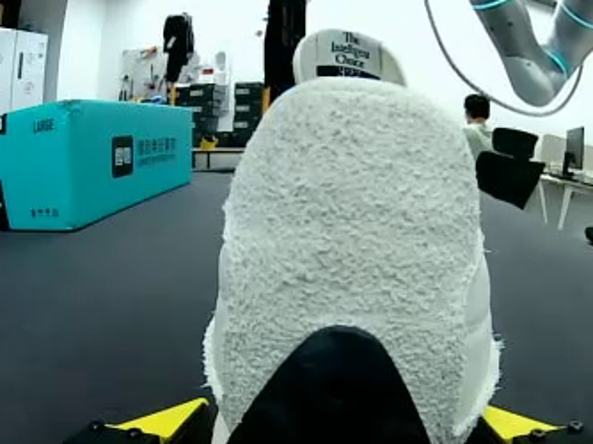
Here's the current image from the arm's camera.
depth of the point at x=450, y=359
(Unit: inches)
2.6 in.

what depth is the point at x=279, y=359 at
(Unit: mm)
71 mm.

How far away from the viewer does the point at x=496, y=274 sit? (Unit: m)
0.306 m.

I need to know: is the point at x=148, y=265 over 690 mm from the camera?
No.

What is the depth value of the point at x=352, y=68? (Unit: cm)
17.3 cm.

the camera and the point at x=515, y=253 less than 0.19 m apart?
No.

